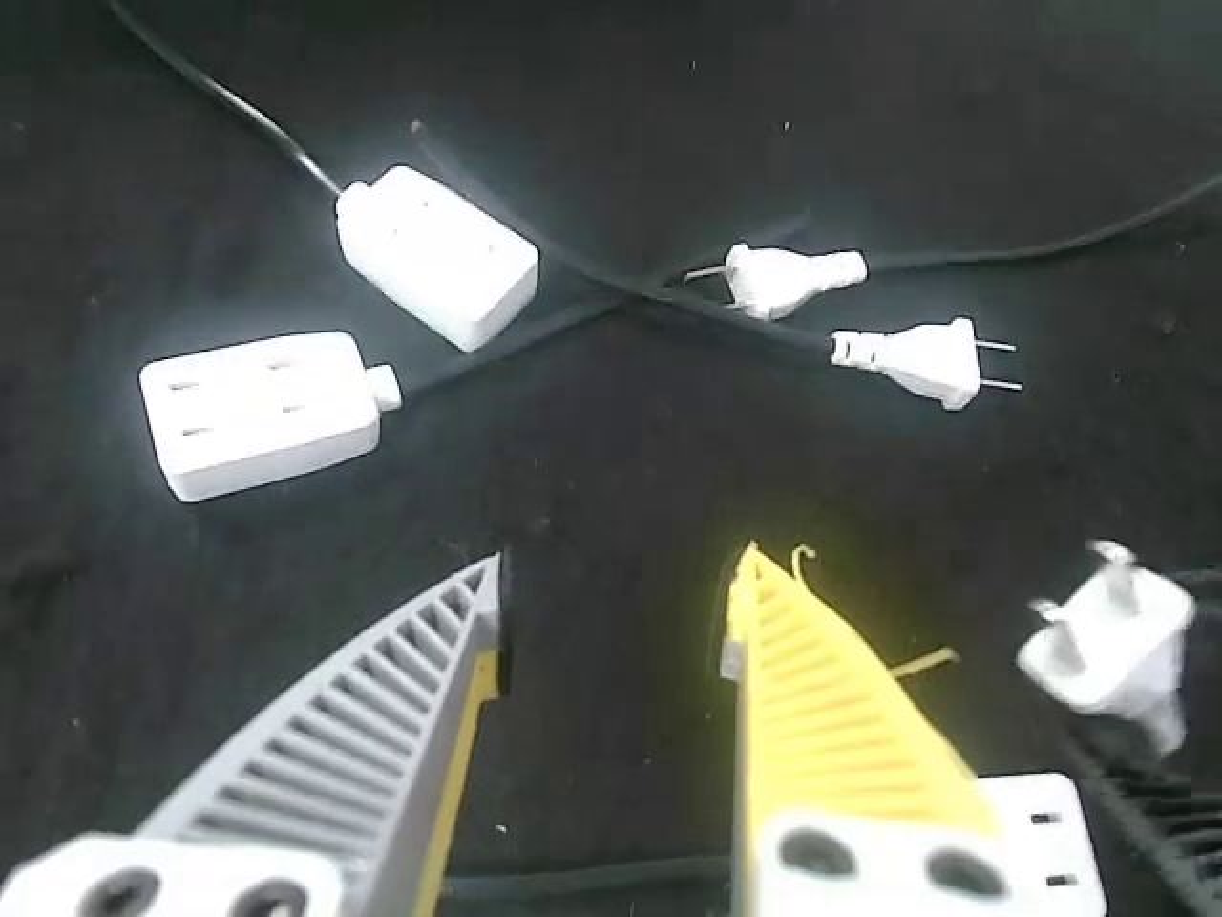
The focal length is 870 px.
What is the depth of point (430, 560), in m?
0.209
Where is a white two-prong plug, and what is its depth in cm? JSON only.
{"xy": [770, 281], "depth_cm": 24.0}
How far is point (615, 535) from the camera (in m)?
0.216
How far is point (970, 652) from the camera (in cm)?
21.3
